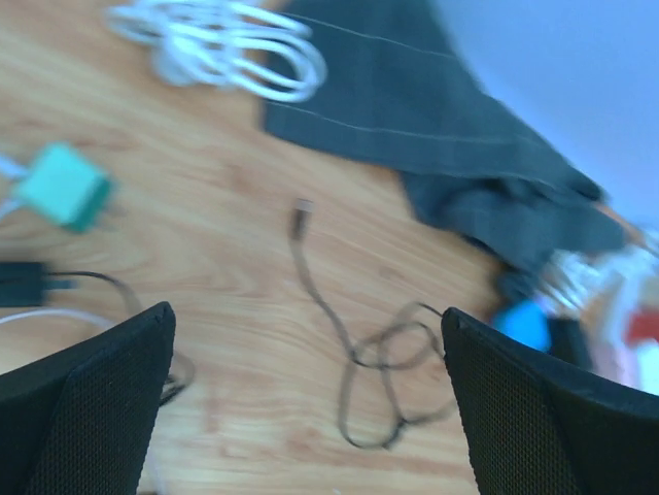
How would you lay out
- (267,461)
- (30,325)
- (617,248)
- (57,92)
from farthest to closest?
(617,248) > (267,461) > (57,92) > (30,325)

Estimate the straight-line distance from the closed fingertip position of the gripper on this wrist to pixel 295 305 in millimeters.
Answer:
231

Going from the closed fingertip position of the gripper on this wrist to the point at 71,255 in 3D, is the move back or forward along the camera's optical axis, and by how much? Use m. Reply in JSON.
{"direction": "forward", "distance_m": 0.131}

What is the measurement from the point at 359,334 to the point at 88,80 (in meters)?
0.30

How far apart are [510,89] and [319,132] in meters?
0.32

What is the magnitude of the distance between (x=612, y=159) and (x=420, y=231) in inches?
15.73

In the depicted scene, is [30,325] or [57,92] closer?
[30,325]

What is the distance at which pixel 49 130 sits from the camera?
11.02 inches

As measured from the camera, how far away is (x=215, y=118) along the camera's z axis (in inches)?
13.84

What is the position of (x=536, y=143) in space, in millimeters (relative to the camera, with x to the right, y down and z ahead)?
(232, -116, 509)

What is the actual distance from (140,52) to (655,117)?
0.61m

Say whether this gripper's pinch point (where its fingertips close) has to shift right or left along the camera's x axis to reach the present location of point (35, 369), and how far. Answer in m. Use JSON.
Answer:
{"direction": "left", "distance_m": 0.051}

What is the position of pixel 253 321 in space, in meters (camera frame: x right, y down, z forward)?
(-0.061, 0.059, 0.352)

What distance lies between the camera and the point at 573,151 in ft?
2.23

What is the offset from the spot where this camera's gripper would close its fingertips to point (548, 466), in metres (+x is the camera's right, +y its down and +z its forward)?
(0.047, 0.019, -0.068)

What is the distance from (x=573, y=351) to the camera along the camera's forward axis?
52.2 centimetres

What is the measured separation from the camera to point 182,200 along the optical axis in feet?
1.08

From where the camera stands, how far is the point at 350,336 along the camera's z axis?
40.7cm

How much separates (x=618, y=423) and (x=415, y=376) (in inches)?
15.95

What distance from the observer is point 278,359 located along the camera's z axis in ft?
1.19

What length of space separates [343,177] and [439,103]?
0.433 ft

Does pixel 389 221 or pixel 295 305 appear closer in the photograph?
pixel 295 305

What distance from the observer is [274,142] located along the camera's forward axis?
0.38 m

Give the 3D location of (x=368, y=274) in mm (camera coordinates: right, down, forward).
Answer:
(36, 26, 428)

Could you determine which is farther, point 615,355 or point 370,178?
point 615,355

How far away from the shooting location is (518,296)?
20.28 inches

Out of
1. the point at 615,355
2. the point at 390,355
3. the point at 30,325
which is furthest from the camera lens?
the point at 615,355
